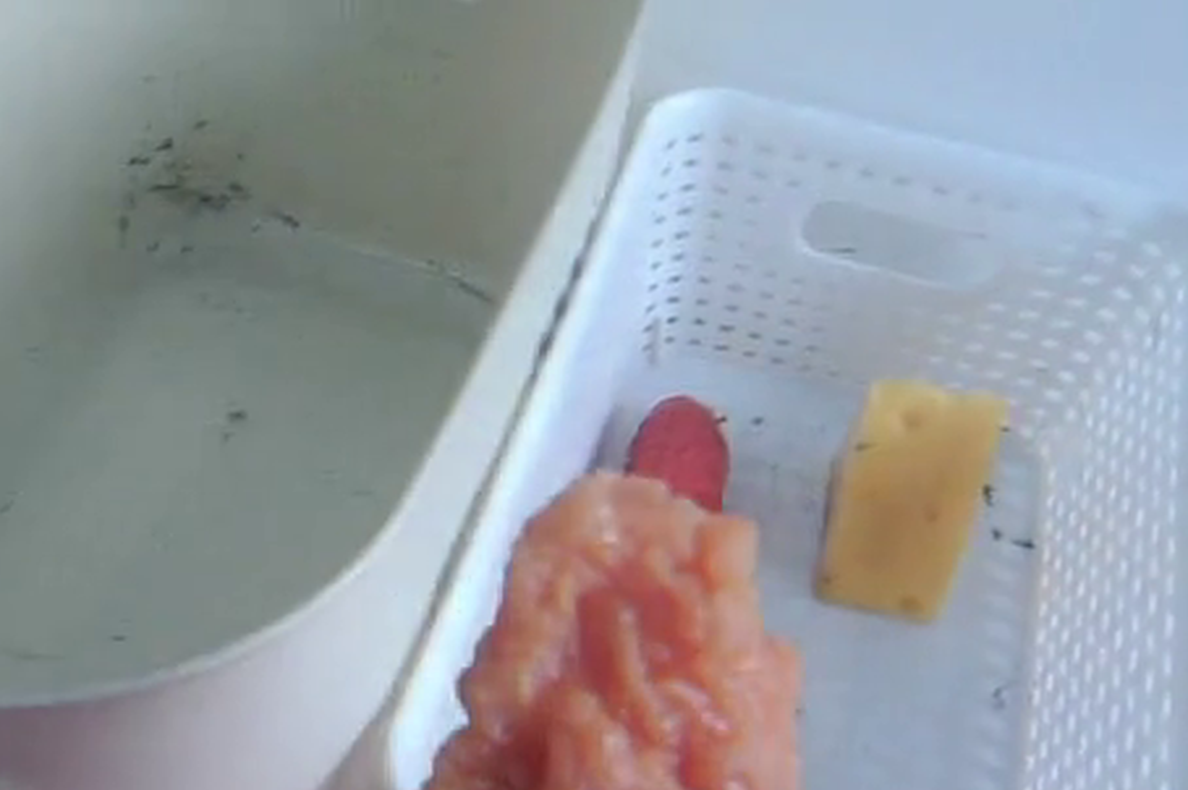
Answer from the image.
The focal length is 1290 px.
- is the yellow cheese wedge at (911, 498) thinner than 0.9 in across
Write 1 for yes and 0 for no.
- 0
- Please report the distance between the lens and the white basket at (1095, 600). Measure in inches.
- Around 12.2 in.
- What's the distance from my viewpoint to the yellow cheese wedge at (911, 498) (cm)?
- 32.3 cm from the camera.
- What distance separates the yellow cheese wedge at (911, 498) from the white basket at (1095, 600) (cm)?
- Close to 4.9 cm.
